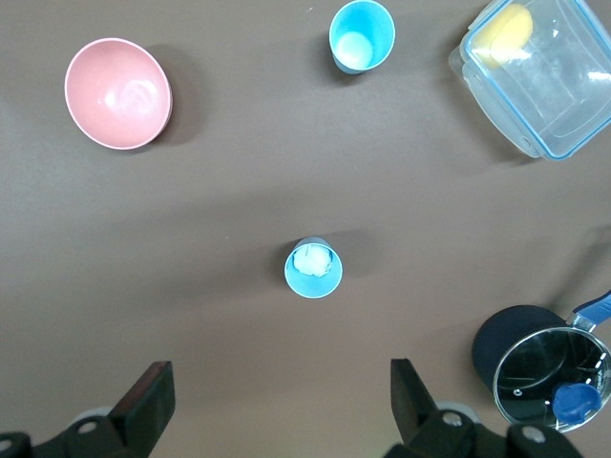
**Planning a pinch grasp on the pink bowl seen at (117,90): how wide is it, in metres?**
I'd estimate 0.131 metres.

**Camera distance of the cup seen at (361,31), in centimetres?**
I'd estimate 49.6 centimetres.

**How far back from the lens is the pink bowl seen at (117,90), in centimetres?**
Roughly 50.9 centimetres.

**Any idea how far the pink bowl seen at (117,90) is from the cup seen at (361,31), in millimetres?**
My estimate is 344 millimetres.

